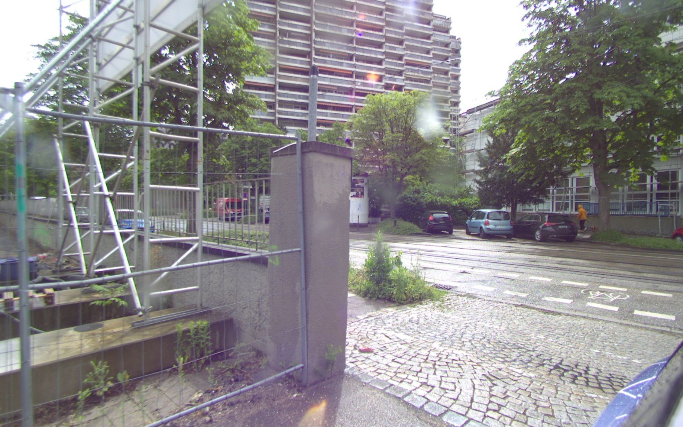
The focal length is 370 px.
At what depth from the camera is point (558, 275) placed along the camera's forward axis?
9.01m

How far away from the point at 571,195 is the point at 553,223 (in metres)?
15.8

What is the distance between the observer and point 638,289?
7.66 metres

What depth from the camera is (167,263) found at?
516 cm

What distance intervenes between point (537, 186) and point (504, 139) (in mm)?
3602

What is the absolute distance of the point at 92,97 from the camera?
4.76 metres

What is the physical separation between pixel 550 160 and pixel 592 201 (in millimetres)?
7753

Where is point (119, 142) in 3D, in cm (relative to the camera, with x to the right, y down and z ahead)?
(-1200, -367, 1967)

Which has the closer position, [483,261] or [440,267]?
[440,267]

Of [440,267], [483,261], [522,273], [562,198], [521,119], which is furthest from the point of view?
[562,198]

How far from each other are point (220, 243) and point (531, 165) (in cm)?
2153

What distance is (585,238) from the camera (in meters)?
19.2

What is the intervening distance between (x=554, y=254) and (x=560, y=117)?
7.23 metres

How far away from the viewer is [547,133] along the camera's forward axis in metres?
20.1

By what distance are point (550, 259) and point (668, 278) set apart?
3.13 metres

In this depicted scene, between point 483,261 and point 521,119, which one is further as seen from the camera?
point 521,119

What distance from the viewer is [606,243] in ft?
55.8

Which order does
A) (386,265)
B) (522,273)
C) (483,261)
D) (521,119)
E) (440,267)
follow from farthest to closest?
(521,119)
(483,261)
(440,267)
(522,273)
(386,265)

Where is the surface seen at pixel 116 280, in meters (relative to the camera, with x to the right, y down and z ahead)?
(-4.06, 1.16, 6.61)

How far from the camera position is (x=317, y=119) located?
3.33m

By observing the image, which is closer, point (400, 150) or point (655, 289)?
point (655, 289)

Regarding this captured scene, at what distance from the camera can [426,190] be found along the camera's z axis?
33.2 metres

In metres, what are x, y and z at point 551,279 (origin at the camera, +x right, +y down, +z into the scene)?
(4.81, 1.46, 8.58)
